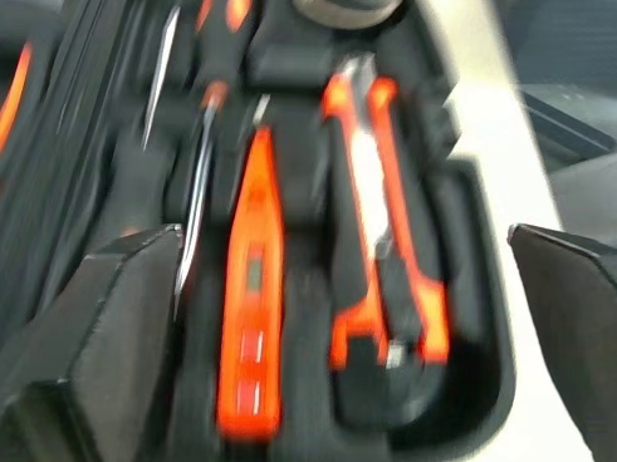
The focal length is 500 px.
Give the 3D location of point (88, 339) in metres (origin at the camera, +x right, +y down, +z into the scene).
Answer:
(-0.027, 0.013, 0.062)

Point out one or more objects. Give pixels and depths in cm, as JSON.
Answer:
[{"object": "utility knife", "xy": [250, 328], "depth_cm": 14.3}]

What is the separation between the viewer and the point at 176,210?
165 mm

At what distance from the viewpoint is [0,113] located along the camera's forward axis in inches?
6.90

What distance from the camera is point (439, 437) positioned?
130 mm

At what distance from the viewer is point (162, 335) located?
3.57 inches

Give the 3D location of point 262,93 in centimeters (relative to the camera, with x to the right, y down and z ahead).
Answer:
(-2.0, -5.9, 21.3)

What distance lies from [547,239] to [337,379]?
0.241ft

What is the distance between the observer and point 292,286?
0.154 meters

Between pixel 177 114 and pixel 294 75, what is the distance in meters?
0.056

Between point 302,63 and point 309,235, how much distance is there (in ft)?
0.275

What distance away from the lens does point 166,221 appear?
0.163 meters

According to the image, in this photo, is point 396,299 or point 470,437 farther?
point 396,299

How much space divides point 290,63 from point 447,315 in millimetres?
125

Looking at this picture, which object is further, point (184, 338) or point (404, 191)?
point (404, 191)

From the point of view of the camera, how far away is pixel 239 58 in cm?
20.8

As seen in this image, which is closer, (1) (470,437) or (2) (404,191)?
(1) (470,437)

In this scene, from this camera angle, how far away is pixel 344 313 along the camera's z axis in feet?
0.491
